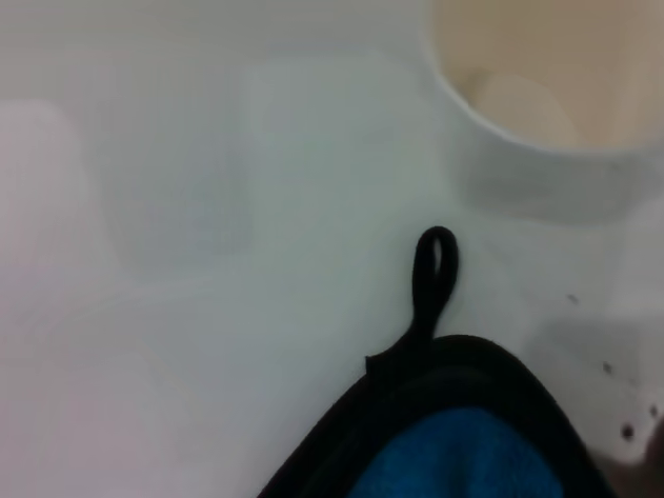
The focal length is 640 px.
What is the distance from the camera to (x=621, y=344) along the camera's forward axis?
0.21 m

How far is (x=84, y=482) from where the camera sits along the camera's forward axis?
0.651 feet

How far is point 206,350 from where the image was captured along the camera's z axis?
0.21 m

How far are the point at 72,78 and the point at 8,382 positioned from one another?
105mm

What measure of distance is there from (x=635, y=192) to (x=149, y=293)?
167mm

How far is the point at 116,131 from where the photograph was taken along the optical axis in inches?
8.79

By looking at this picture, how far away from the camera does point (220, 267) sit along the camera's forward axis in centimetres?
21.4

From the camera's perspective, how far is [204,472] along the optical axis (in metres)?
0.20

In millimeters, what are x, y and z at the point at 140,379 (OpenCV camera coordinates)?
(-61, 42, 205)

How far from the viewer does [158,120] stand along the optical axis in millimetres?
225

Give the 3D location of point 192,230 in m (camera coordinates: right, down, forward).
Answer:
(-0.047, -0.006, 0.217)

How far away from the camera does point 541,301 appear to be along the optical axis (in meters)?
0.21

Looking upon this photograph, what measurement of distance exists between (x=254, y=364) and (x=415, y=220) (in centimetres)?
7.2

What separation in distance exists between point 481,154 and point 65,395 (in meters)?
0.16

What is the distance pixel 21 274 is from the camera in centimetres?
21.2

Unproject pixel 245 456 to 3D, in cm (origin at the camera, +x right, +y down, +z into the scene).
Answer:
(-2.7, 6.5, 20.0)

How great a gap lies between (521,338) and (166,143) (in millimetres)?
137

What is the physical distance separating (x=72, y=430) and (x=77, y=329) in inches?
1.24
